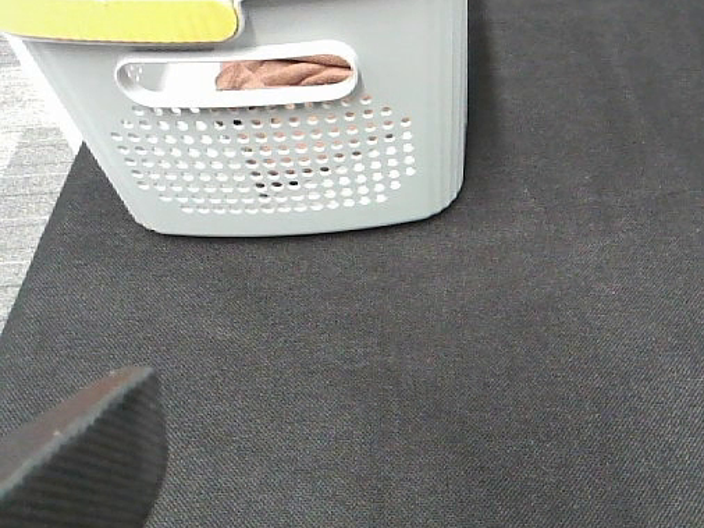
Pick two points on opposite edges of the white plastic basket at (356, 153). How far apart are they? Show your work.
Physical size: about 21.0 cm
Edges: (50, 83), (465, 83)
Size in the image = 465 - 50 = 415 px
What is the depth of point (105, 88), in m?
0.345
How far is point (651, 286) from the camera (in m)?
0.412
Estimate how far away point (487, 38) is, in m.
0.578
